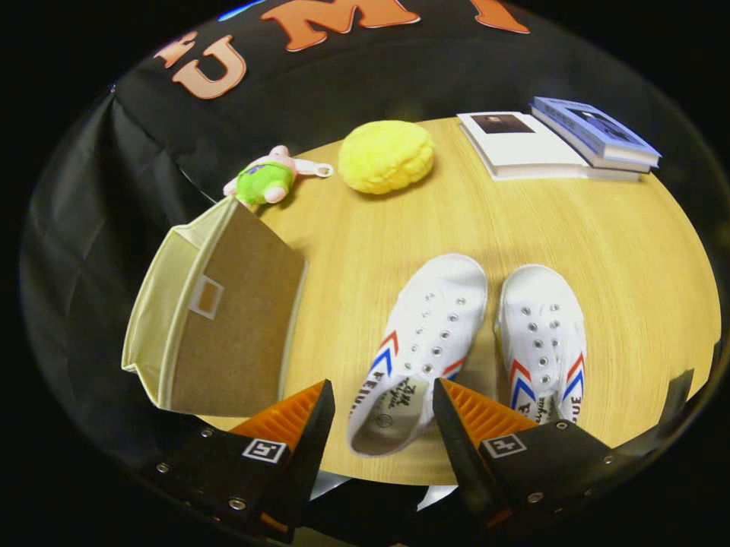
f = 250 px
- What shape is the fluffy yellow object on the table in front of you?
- It is a rounded, roughly oval shape.
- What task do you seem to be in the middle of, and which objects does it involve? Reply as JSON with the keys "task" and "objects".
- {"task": "handling or arranging a pair of shoes on a table", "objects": ["left shoe", "right shoe"]}
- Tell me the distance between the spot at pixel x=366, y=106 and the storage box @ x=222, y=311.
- 71.8 centimetres.
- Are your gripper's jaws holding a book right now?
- No, they aren't.
